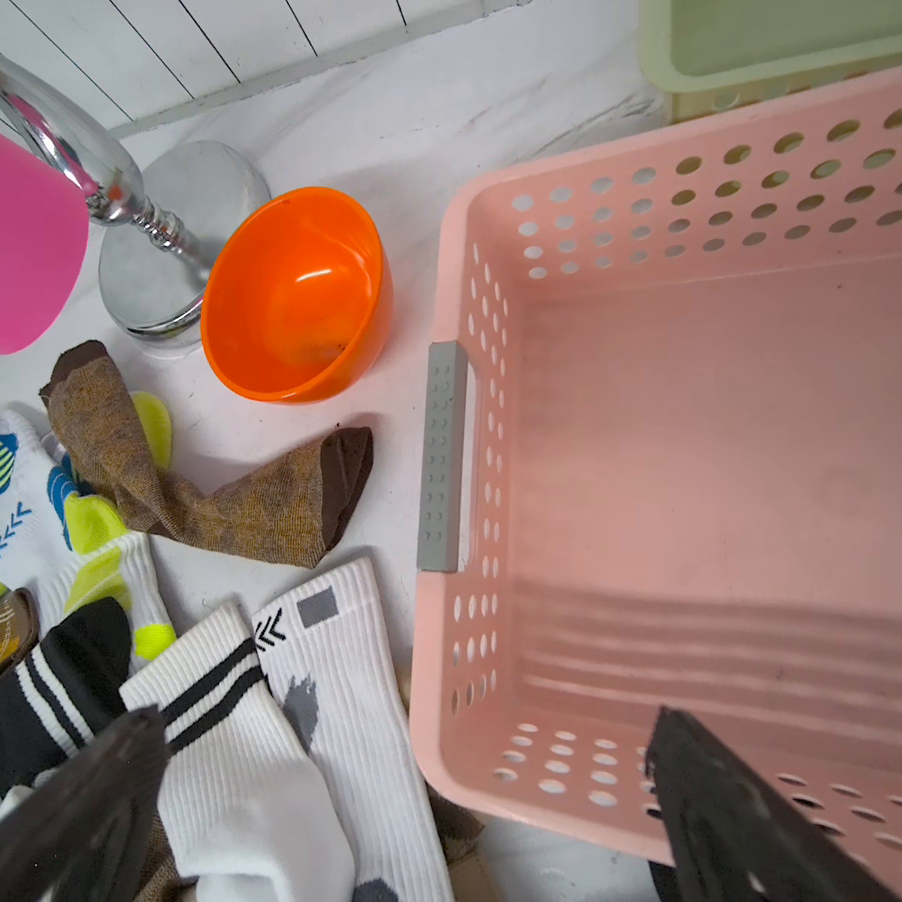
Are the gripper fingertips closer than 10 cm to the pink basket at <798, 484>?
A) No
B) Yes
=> A) No
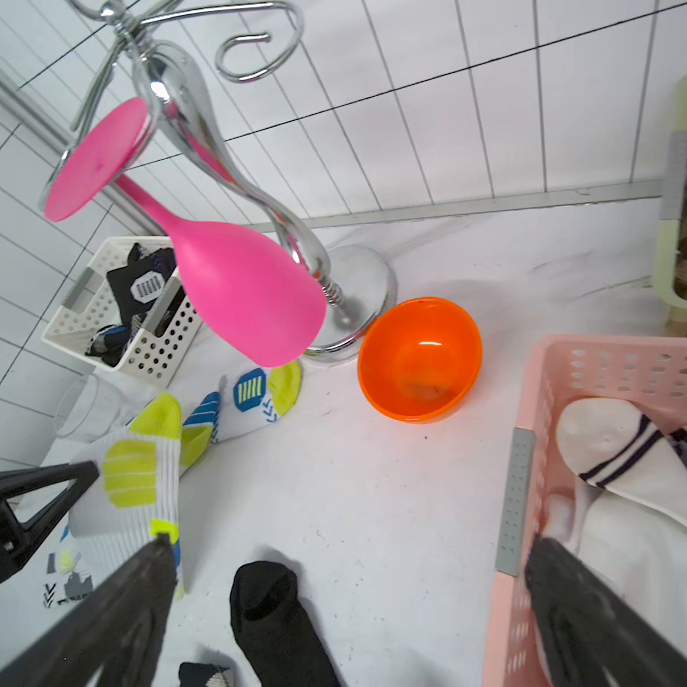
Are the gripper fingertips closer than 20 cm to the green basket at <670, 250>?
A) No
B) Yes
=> A) No
